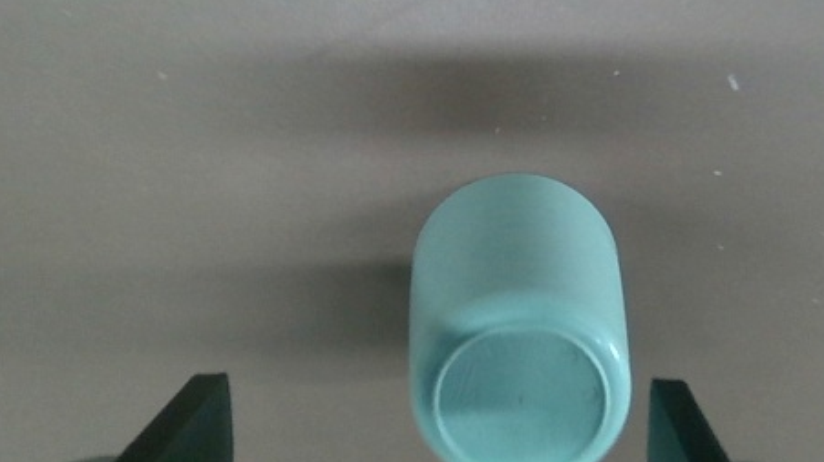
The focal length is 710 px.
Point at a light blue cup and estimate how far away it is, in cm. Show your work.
Pixel: (519, 377)
Edge pixels: (410, 332), (625, 332)
Size in pixels = 625 - 410 = 215 px
True size ≈ 5.8 cm
Depth = focal length * true size / size in pixels = 710 * 5.8 / 215 = 19.2 cm
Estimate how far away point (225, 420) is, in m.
0.15
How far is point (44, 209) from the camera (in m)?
0.25
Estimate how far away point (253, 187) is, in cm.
25.2
